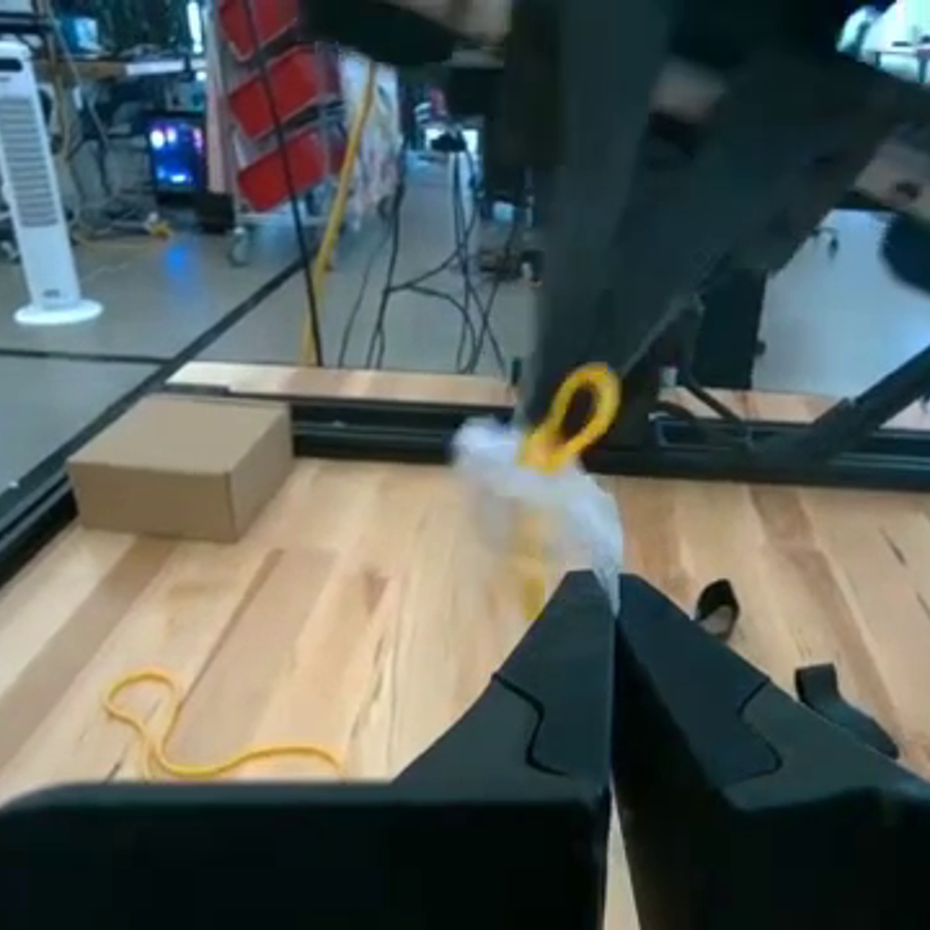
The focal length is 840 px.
With the gripper opened to 7cm, will the small cardboard box fit between the fingers? Write 1 for yes and 0 for no. Answer: 0
how far away is the small cardboard box from the camera in this shot
Tell me briefly. Answer: The small cardboard box sits about 51.0cm away.
